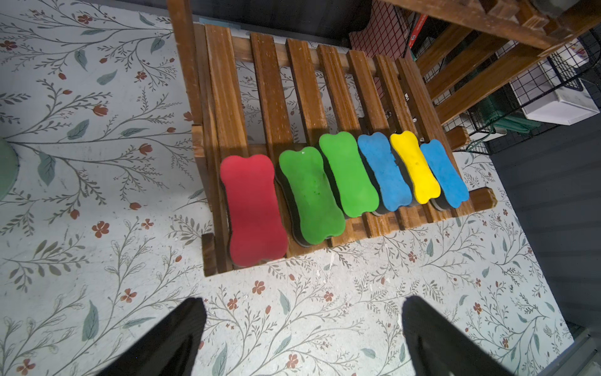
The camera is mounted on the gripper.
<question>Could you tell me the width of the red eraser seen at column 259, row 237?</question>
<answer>32 millimetres.</answer>
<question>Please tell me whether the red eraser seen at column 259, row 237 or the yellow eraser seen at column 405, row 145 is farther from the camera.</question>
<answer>The yellow eraser.</answer>
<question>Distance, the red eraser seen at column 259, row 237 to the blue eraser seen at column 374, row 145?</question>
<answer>130 millimetres.</answer>
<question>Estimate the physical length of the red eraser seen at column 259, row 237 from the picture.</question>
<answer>65 millimetres.</answer>
